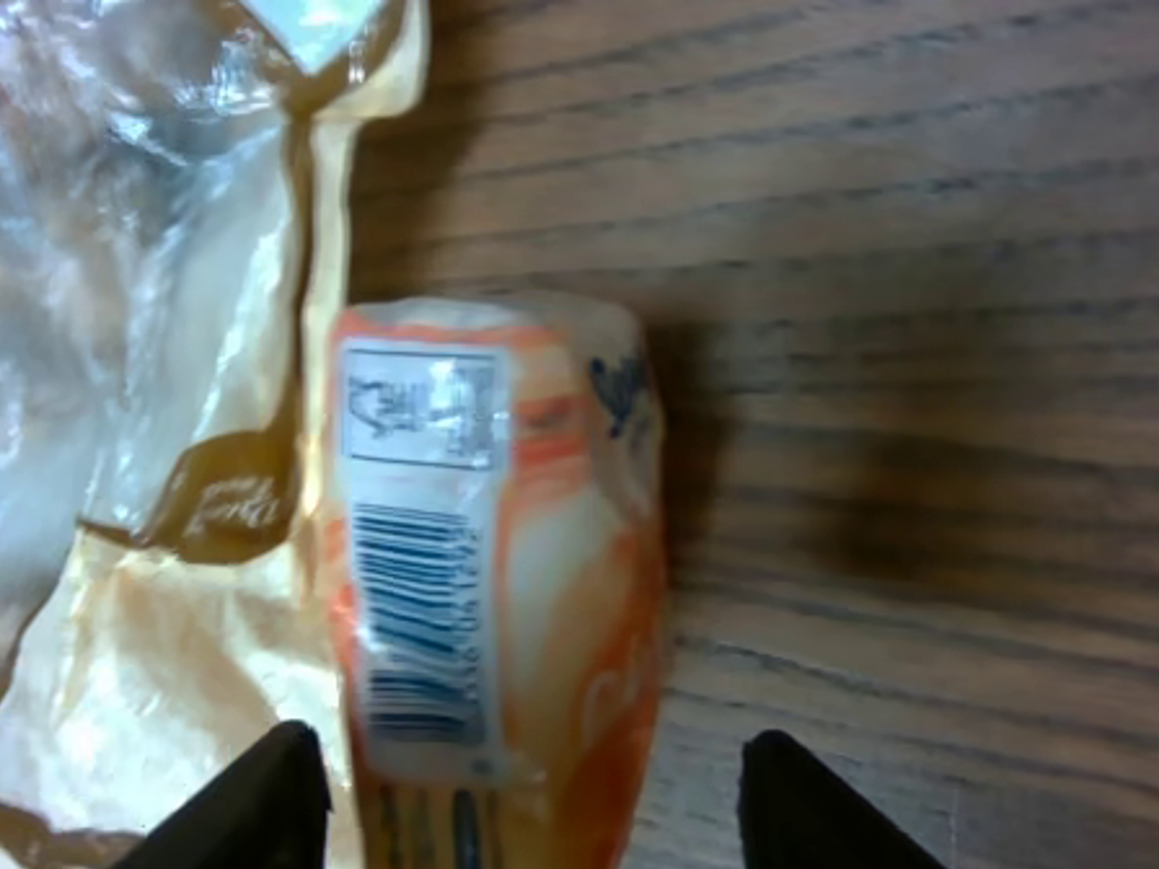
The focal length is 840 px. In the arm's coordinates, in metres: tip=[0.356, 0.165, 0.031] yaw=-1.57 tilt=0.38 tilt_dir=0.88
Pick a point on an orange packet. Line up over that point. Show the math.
Orange packet: at (495, 596)
Where the gripper would land: (549, 770)
Error right in the image ≈ -0.002 m
Error up in the image ≈ 0.024 m
Image right, in the arm's axes = (cos(yaw), sin(yaw)) = (cos(-1.57), sin(-1.57)) = (0.001, -1.000)
Image up, in the arm's axes = (-sin(yaw), cos(yaw)) = (1.000, 0.001)
Move = error right × image right + error up × image up = -0.002 × (0.001, -1.000) + 0.024 × (1.000, 0.001) = (0.024, 0.002) m
Goal = tip + move = (0.356, 0.165) + (0.024, 0.002) = (0.380, 0.167) m
Length of the move = √(0.024² + 0.002²) = 0.024 m
Lined up to begin with (within 0.02 m)? 0.024 ≥ 0.02, so no
